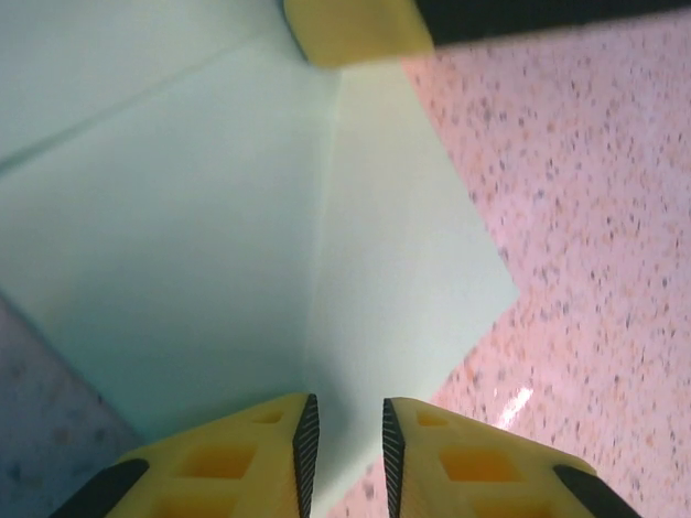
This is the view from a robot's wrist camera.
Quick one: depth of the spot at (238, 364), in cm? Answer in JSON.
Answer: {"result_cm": 8.8}
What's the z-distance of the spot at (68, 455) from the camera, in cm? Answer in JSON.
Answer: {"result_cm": 7.4}
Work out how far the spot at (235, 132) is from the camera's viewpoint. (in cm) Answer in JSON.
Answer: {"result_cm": 8.7}
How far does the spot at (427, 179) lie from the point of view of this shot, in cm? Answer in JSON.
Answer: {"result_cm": 11.1}
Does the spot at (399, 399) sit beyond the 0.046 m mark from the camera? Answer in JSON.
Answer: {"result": true}
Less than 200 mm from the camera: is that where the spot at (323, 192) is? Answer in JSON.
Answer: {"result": true}
